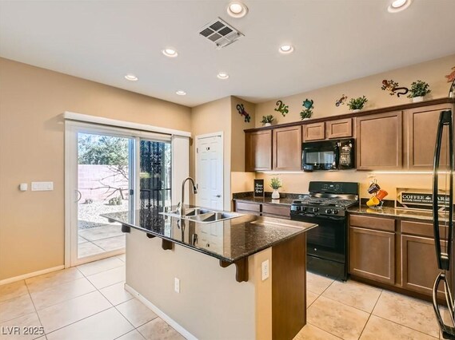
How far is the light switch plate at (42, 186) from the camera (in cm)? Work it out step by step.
Edges: (30, 186), (53, 185)
Actual size ≈ 31.4 cm
Size in pixels = √((53 - 30)² + (186 - 185)²) = 23 px
Focal length ≈ 230 px
Depth = focal length × actual size / size in pixels = 230 × 31.4 / 23 = 314.0 cm
